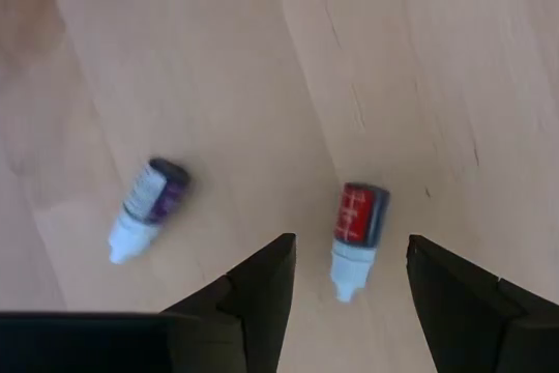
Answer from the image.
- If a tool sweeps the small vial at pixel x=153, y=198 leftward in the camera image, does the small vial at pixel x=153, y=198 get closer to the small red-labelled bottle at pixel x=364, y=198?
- no
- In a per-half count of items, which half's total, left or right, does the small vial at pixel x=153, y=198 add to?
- left
